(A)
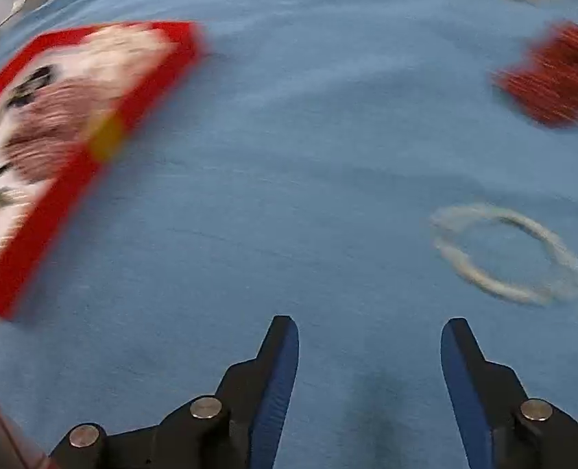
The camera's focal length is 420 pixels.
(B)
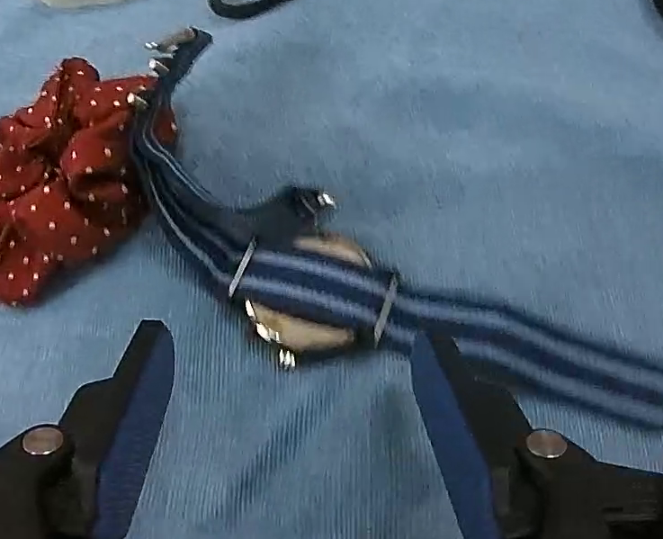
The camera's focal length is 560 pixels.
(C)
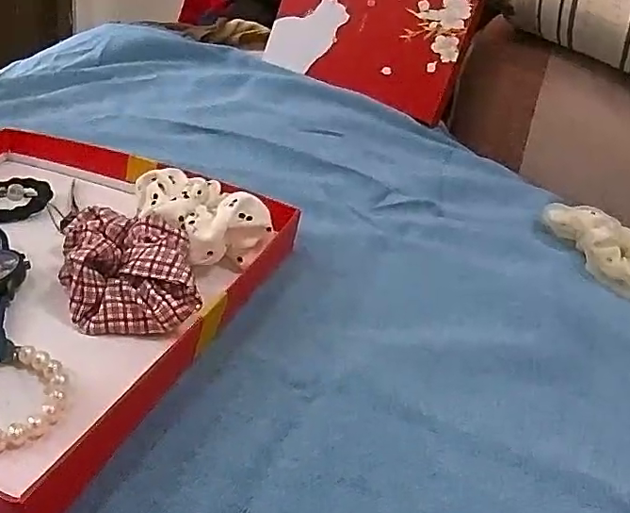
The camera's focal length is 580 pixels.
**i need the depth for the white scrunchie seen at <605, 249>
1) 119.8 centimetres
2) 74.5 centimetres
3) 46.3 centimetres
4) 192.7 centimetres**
3

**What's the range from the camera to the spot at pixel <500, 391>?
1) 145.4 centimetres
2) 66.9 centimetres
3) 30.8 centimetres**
3

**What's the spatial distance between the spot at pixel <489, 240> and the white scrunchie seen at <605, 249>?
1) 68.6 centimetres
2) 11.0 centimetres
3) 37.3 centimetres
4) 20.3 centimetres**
2

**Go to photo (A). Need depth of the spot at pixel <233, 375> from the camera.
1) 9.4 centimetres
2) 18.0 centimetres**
1

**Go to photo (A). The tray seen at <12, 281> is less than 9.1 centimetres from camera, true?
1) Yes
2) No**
2

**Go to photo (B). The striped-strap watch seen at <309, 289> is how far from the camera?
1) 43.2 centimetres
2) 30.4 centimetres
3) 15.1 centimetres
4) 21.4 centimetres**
3

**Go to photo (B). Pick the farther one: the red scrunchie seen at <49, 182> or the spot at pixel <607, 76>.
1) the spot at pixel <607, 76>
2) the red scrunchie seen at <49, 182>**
1

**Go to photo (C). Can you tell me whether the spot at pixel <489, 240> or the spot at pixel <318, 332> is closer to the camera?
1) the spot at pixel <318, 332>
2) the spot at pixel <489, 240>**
1

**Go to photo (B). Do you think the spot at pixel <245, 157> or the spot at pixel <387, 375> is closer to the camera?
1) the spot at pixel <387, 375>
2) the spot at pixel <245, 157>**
1

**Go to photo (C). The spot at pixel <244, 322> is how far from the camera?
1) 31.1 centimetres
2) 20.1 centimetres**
1

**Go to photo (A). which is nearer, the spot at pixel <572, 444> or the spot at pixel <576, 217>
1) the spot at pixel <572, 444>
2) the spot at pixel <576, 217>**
1

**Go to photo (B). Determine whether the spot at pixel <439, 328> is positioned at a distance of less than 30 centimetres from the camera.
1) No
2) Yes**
2

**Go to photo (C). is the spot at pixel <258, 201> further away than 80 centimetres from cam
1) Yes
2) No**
2

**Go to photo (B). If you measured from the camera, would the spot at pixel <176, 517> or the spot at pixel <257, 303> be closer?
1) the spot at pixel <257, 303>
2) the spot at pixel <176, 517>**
2

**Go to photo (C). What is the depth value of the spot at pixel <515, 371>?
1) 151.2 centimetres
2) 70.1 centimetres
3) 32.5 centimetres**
3

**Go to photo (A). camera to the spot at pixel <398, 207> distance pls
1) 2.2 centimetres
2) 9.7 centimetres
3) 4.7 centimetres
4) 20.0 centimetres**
4

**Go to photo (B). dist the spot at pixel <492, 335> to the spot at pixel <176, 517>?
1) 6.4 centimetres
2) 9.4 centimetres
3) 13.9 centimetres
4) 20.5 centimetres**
2

